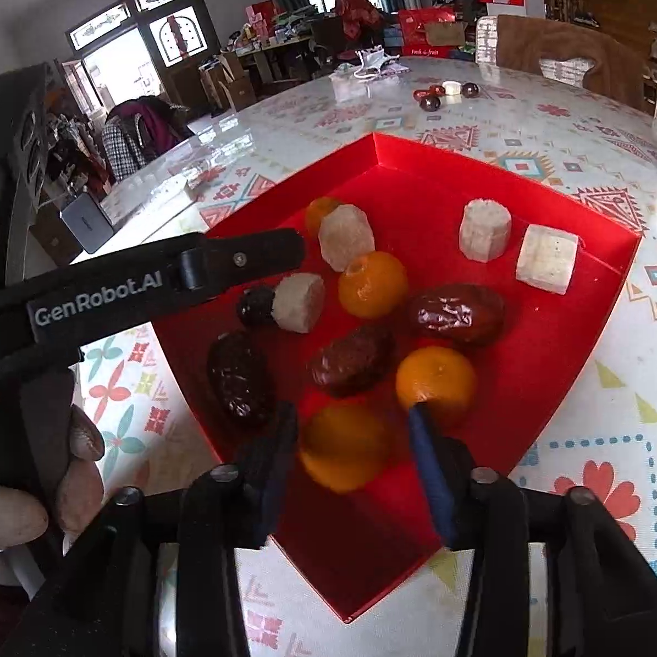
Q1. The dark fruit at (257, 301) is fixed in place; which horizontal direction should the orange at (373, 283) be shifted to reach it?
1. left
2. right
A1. 1. left

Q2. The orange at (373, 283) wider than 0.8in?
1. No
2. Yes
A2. 2. Yes

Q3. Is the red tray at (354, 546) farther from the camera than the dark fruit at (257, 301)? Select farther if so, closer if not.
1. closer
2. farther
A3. 1. closer

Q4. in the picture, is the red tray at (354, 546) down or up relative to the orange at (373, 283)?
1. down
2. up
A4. 1. down

